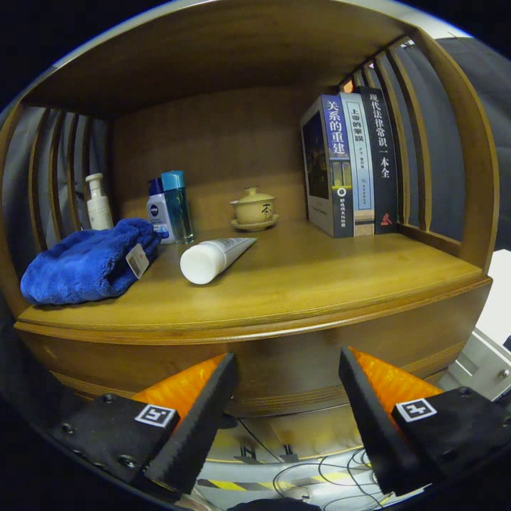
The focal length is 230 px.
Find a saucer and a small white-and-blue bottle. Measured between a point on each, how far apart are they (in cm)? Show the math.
Saucer: at (255, 226), depth ≈ 38.5 cm
Small white-and-blue bottle: at (157, 212), depth ≈ 35.6 cm
Offset across the image ≈ 17.9 cm
Depth offset = 38.5 - 35.6 = 2.9 cm
Total distance = √(offset across the image² + depth offset²) = √(17.9² + 2.9²) = 18.1 cm
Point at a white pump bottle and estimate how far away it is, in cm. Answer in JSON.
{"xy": [98, 204], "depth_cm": 30.3}
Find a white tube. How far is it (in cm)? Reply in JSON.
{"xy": [214, 257], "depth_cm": 19.9}
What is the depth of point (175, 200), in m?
0.337
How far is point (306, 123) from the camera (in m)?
0.333
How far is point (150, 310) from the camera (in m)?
0.164
